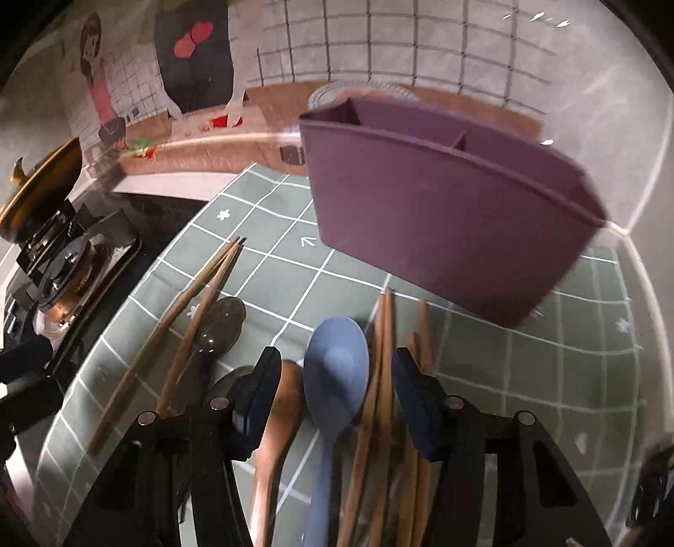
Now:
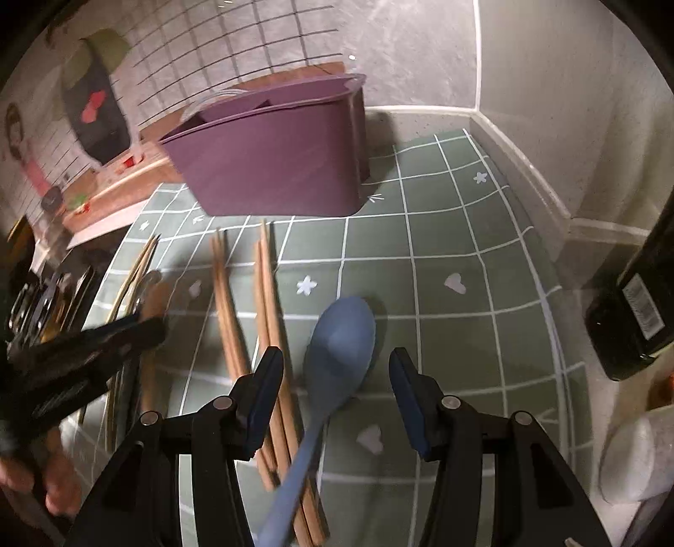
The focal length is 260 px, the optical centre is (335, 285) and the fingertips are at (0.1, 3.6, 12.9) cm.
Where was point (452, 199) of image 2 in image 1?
[596, 341]
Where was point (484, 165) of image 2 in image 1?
[626, 310]
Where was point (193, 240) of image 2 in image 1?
[299, 275]
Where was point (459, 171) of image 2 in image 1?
[605, 307]
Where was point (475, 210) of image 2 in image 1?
[612, 363]
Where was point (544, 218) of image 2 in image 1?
[658, 401]
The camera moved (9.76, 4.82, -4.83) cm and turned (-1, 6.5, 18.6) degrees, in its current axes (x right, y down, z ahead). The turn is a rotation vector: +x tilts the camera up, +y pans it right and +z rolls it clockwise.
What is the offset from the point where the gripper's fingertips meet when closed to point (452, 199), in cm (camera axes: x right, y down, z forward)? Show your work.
In image 1: (596, 341)
Lens distortion: too large to triangulate
Depth by eye ≈ 19.4 cm
Right of the camera ≈ 9.8 cm
Down from the camera ≈ -7.3 cm
Offset = (right, down, depth) - fingertips = (9.8, -7.3, 19.4) - (0.1, 3.6, 12.9) = (9.7, -10.9, 6.5) cm
Between the fingers? no
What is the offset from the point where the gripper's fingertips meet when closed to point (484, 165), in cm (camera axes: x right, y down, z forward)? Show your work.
In image 1: (626, 310)
Lens distortion: too large to triangulate
Depth by eye ≈ 18.8 cm
Right of the camera ≈ 13.4 cm
Down from the camera ≈ -10.9 cm
Offset = (right, down, depth) - fingertips = (13.4, -10.9, 18.8) - (0.1, 3.6, 12.9) = (13.3, -14.5, 5.9) cm
Between the fingers? no
